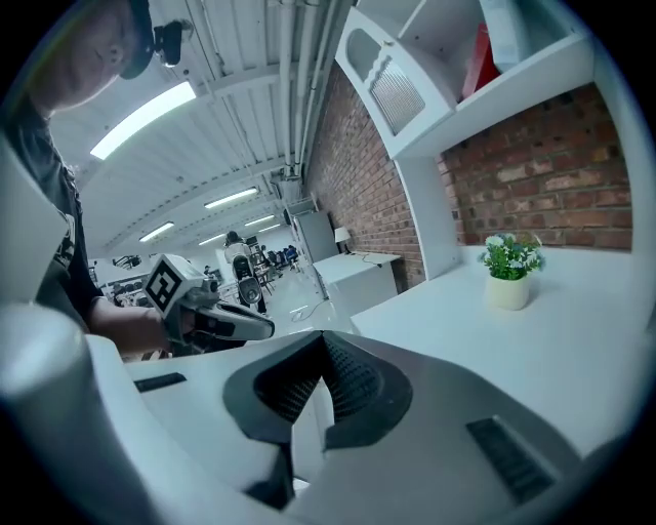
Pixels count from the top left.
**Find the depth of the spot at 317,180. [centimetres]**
262.8

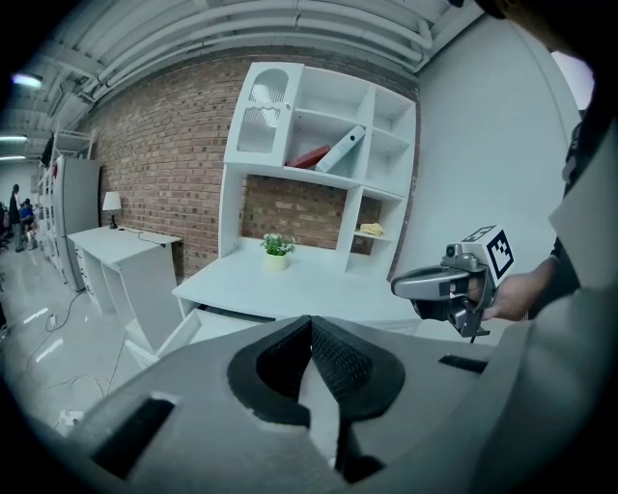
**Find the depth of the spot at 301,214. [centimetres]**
101.8

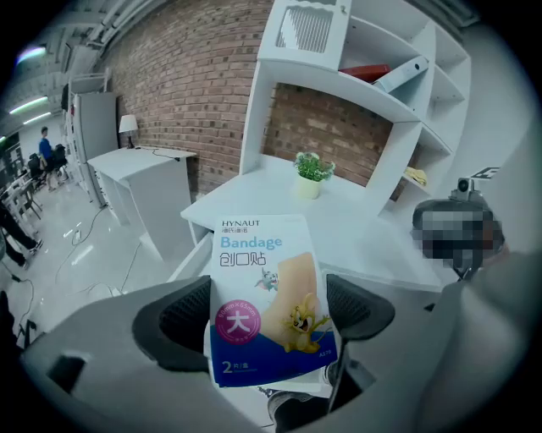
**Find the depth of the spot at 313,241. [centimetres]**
32.9

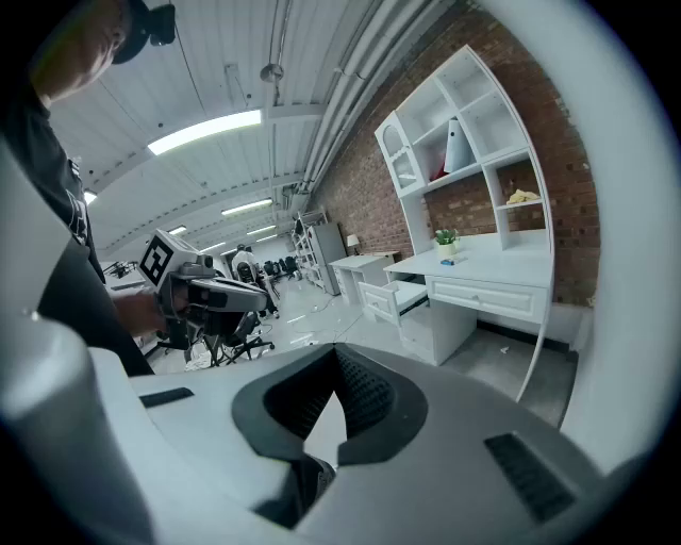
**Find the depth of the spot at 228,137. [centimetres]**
158.6

